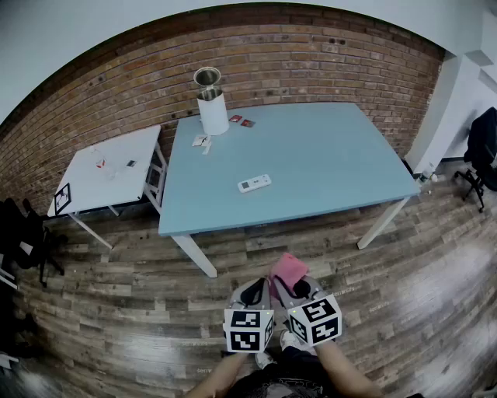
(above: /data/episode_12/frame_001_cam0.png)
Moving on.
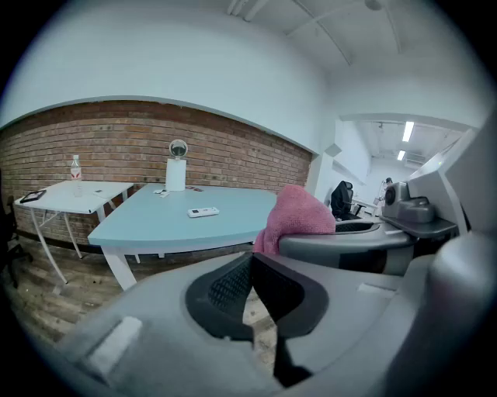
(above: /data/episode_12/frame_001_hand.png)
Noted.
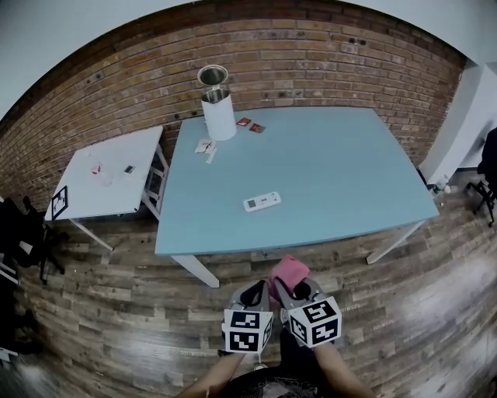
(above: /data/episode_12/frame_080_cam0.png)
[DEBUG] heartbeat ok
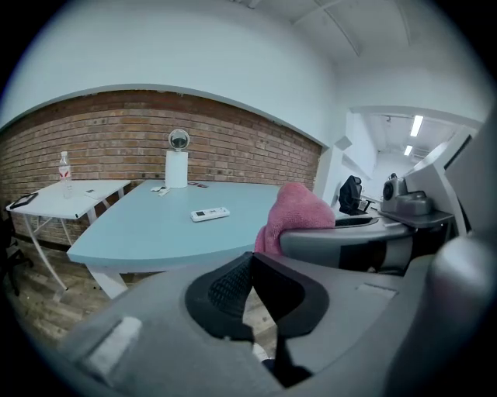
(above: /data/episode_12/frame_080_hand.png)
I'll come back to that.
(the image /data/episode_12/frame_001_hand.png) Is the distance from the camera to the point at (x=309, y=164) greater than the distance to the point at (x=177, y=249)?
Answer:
Yes.
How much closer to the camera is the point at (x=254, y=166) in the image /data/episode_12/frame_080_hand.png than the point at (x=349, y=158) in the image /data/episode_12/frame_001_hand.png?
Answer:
3.6 ft.
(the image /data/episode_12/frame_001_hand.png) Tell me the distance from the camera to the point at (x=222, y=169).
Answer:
3.6 ft.
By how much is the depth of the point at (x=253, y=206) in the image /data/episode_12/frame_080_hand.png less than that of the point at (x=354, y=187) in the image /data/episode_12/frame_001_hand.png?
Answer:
8.4 ft.
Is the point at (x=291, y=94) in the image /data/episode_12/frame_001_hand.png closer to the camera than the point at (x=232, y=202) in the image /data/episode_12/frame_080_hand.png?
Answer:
No.
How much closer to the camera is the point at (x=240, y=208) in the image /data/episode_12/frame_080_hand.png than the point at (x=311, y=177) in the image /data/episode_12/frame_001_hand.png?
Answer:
4.1 ft.
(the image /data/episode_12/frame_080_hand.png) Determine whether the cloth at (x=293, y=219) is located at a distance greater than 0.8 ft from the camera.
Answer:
No.
